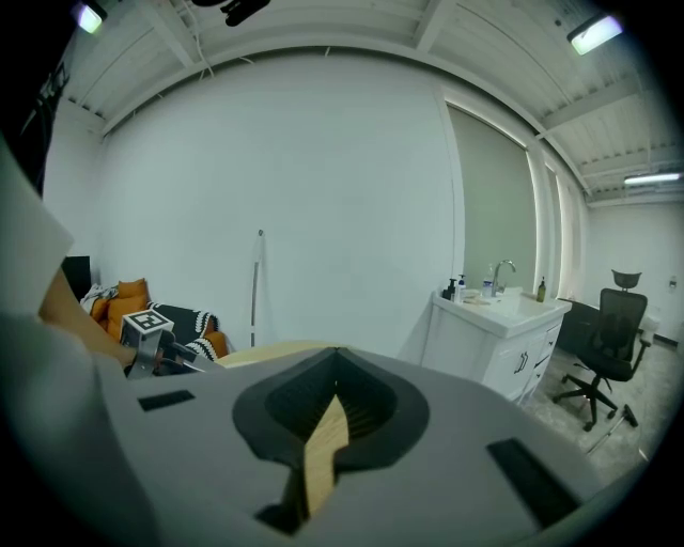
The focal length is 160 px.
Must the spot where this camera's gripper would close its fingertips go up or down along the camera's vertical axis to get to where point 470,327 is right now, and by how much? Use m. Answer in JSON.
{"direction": "down", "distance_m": 0.193}

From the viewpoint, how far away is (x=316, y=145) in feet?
2.433

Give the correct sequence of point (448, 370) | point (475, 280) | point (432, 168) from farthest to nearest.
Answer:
point (475, 280), point (432, 168), point (448, 370)

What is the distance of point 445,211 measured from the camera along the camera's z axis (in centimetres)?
82.4

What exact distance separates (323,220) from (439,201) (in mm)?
680

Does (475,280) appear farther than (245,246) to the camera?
Yes

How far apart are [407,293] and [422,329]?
0.264 meters

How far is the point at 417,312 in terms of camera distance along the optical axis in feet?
2.867

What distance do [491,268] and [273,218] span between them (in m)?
1.333

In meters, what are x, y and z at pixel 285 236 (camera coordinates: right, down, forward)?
(-0.288, -0.175, 0.785)

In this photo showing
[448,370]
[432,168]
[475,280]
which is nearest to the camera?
[448,370]

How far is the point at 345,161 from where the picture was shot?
2.501ft

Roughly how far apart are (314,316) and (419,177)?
973mm

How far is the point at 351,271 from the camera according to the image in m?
0.824

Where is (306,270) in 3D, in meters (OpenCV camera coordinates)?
(-0.185, -0.001, 0.810)

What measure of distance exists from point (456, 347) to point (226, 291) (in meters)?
1.247

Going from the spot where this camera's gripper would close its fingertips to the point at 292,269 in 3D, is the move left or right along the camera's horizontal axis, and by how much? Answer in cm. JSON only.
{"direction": "left", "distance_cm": 25.0}

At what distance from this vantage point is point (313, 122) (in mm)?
722

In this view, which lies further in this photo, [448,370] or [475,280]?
[475,280]

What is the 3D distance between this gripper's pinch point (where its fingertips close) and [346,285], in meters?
0.725

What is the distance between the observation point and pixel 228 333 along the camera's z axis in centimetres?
82.0

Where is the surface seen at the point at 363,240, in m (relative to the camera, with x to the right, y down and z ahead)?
(0.109, -0.154, 0.812)

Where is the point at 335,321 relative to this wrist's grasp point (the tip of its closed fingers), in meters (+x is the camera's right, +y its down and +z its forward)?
(-0.034, 0.216, 0.740)

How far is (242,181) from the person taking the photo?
28.95 inches

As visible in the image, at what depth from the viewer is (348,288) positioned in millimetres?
833

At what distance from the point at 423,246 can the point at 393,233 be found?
0.191 meters
